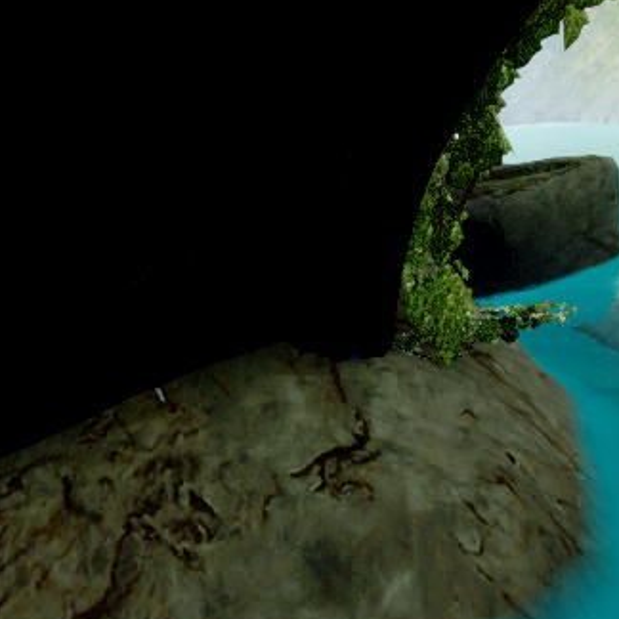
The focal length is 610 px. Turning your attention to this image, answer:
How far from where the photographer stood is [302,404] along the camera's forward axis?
3893mm

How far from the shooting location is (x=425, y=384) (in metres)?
4.24

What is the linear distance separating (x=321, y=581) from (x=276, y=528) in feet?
1.17

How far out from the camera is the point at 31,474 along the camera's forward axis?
371 cm

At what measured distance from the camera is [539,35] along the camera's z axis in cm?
267

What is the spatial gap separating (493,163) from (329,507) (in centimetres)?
206

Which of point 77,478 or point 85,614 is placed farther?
point 77,478

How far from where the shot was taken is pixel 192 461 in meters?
3.68

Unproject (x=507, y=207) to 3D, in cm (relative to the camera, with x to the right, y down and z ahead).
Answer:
(252, -131, 750)

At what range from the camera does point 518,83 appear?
185ft

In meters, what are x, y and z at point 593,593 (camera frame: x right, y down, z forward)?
(1.56, 1.53, 3.39)

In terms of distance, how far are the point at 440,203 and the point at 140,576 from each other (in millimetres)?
2618

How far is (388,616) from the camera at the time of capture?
3175 mm

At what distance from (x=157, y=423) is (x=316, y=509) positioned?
1.11 meters

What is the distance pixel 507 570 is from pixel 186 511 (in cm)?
174

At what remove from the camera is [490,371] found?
472cm

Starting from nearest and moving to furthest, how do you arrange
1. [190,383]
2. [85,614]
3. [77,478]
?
[85,614] → [77,478] → [190,383]

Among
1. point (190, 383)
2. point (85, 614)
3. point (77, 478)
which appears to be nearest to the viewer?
point (85, 614)

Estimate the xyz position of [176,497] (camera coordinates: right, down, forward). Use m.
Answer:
(-0.72, 1.02, 3.56)

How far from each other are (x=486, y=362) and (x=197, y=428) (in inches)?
91.5

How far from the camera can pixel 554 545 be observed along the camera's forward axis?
3.46 meters

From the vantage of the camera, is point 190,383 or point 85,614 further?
point 190,383
